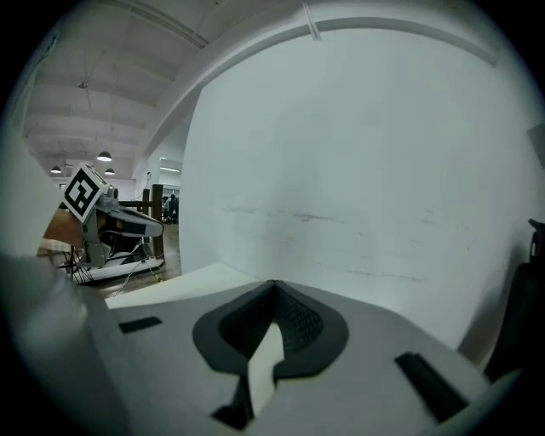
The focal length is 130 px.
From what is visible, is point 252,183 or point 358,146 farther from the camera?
point 252,183

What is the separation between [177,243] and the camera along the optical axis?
2.76 metres

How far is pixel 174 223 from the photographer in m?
4.63

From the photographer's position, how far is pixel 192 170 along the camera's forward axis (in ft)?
2.59

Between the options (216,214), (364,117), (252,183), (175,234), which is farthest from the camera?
(175,234)

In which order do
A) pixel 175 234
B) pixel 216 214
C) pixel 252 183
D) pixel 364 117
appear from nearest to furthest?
pixel 364 117 < pixel 252 183 < pixel 216 214 < pixel 175 234

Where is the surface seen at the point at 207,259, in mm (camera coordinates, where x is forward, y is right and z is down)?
(716, -415, 259)

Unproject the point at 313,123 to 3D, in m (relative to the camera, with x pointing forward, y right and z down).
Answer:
(0.392, 0.138, -0.334)

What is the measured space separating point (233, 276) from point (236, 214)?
11.03 inches

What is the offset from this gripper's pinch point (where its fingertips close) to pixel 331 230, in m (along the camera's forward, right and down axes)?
(0.278, 0.185, -0.012)

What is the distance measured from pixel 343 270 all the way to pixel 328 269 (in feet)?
0.16

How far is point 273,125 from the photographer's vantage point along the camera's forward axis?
18.44 inches

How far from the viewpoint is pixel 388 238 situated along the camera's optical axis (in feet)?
0.99

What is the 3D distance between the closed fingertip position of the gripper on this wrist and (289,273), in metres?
0.39

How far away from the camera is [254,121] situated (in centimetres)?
51.6

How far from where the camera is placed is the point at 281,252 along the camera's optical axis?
1.544 feet

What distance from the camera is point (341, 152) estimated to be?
1.174 ft

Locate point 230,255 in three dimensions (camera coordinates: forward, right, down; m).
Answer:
(0.608, -0.223, 0.193)

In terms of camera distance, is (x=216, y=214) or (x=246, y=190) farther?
(x=216, y=214)

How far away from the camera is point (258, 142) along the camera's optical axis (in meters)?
0.51

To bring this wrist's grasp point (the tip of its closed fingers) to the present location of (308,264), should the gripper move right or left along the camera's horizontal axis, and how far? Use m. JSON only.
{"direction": "right", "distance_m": 0.123}

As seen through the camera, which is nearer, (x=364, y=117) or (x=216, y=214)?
(x=364, y=117)

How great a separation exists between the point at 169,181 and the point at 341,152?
5.28 meters

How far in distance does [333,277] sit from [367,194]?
28.1 cm

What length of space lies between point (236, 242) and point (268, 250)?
0.587 ft

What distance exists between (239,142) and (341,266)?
0.67 metres

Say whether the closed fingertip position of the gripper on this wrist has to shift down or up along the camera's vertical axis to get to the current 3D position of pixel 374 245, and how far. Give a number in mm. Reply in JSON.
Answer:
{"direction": "down", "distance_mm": 32}
